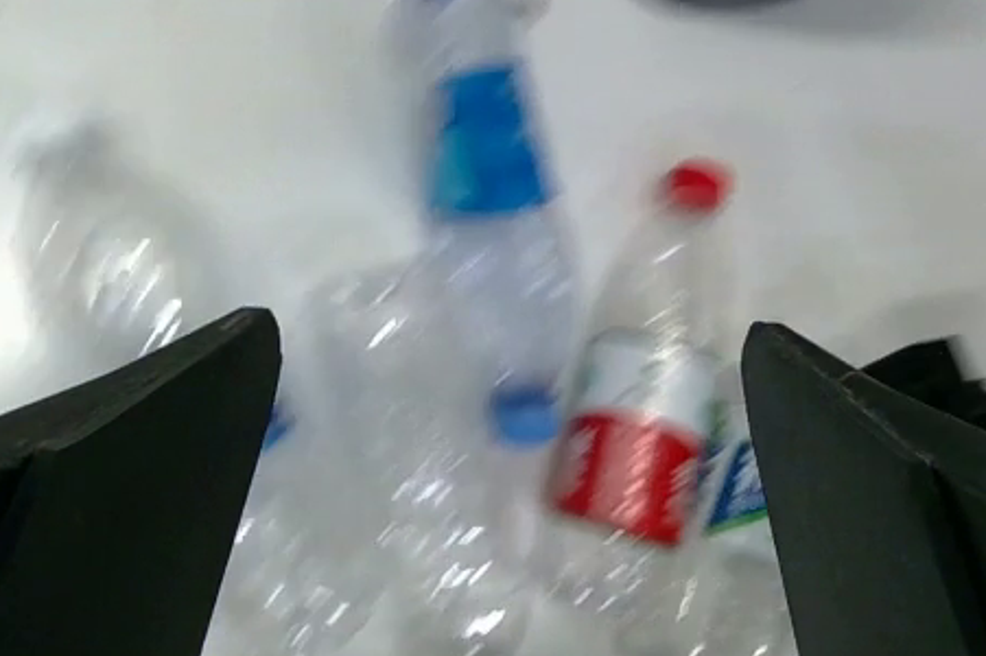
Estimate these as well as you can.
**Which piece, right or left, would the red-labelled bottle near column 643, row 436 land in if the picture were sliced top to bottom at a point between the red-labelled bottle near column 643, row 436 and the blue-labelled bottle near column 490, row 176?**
right

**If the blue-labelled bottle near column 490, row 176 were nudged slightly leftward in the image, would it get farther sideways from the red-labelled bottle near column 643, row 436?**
yes

